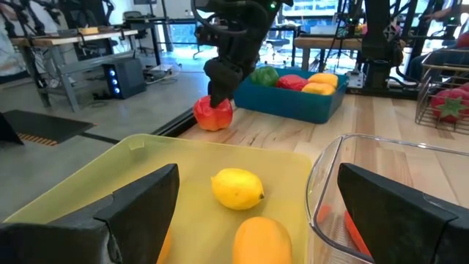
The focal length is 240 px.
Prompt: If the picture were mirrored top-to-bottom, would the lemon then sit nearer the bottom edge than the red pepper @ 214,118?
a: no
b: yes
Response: a

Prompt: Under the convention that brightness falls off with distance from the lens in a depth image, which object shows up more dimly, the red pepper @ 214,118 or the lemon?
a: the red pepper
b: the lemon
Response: a

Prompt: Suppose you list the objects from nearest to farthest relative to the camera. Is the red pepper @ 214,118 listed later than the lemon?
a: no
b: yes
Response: b

